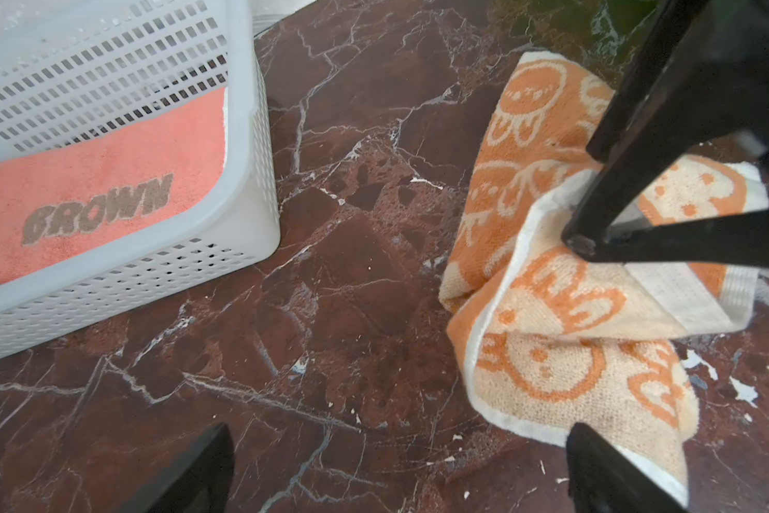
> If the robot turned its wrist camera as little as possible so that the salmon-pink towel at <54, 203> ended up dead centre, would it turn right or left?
left
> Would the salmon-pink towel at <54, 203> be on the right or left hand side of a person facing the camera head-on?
right
